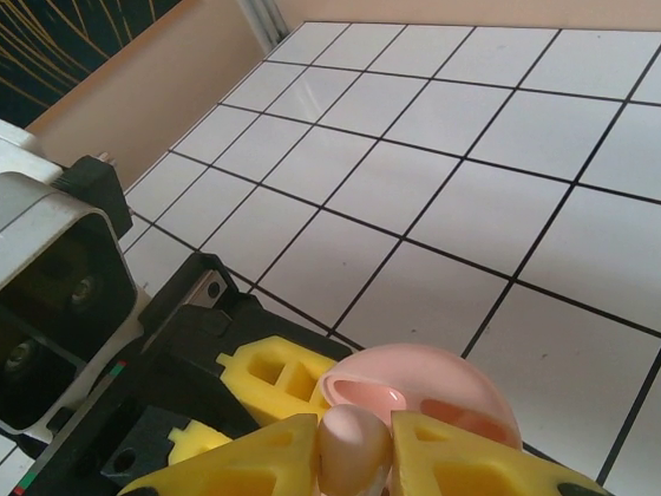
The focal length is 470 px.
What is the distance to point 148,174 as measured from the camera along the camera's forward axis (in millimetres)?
634

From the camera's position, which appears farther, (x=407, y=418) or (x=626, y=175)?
(x=626, y=175)

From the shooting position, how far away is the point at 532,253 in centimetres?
34.0

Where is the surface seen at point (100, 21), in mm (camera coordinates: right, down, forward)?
(-297, -293, 620)

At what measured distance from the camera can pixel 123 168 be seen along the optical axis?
0.69m

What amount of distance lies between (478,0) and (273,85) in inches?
11.05

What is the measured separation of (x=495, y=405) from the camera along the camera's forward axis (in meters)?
0.10

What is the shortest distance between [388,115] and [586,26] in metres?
0.21

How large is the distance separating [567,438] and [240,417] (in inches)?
8.19

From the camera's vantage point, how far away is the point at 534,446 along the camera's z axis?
0.26 m

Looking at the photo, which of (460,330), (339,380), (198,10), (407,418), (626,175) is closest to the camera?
(407,418)

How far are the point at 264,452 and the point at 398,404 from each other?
40 mm

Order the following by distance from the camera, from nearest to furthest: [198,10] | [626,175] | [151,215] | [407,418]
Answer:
[407,418], [626,175], [151,215], [198,10]

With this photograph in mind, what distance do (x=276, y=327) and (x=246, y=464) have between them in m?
0.07

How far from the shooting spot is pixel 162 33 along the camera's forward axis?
2.222ft

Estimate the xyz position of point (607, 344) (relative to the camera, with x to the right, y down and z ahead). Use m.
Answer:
(0.171, 0.059, 0.279)

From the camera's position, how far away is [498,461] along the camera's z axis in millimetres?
67

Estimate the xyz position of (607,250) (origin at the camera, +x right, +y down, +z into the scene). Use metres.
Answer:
(0.192, 0.002, 0.316)

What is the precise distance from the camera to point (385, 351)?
4.27 inches

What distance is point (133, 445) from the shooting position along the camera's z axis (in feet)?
0.39

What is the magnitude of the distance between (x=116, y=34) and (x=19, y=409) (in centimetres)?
66.2

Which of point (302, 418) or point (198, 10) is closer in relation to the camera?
point (302, 418)

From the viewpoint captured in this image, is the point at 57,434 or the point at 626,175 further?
the point at 626,175
